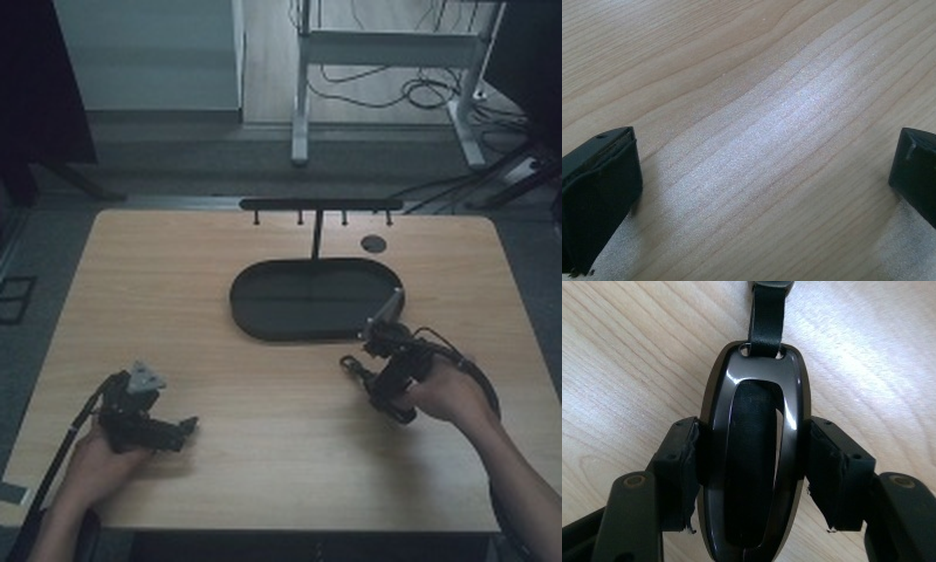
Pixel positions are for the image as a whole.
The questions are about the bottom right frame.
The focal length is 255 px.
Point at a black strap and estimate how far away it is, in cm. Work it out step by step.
Pixel: (767, 316)
Edge pixels: (751, 319), (782, 323)
Span in pixels = sqrt((782 - 751)^2 + (323 - 319)^2) = 31 px
True span: about 1.0 cm
Distance = focal length * true span / span in pixels = 255 * 1.0 / 31 = 8.2 cm
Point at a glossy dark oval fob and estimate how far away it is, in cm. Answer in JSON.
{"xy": [753, 457], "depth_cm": 9.1}
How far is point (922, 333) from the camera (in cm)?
11.9
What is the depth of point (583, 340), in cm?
12.9
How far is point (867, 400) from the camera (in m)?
0.127
